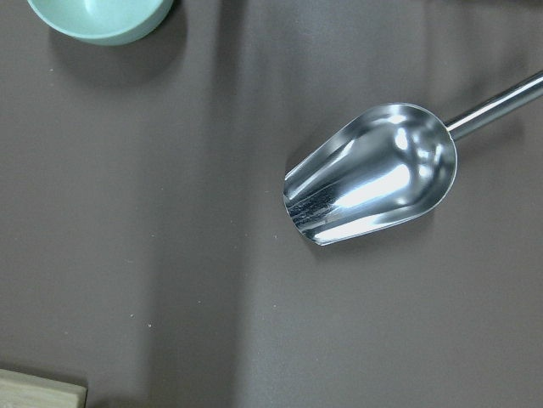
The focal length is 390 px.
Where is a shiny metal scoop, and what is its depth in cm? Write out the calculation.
Position in the image: (385, 169)
Endpoints: (403, 103), (434, 207)
Size in pixels = √((434 − 403)² + (207 − 103)²) = 109 px
Physical size ≈ 9.0 cm
Depth = focal length × physical size / size in pixels = 390 × 9.0 / 109 = 32.2 cm
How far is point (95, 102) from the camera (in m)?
0.38
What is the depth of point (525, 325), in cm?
35.0
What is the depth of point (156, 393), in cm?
36.2
